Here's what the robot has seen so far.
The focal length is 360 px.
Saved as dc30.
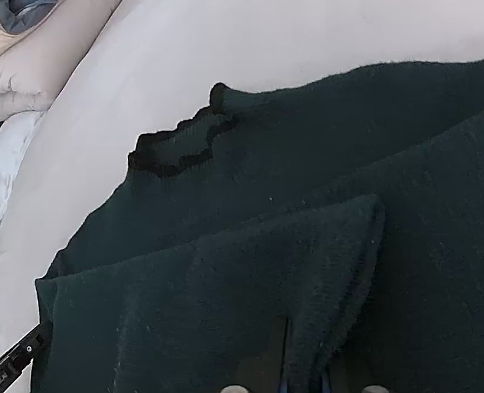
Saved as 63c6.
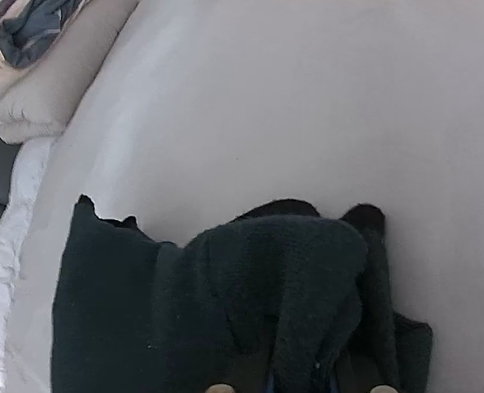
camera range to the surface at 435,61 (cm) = 15.2
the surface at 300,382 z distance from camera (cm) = 8.5
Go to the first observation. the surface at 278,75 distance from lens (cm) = 22.6
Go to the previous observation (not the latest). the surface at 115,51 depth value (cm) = 65.2
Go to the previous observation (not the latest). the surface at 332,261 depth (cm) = 11.2
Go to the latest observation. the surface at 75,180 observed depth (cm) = 66.1
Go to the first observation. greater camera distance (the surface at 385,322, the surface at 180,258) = surface at 180,258
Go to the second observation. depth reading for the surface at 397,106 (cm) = 16.2
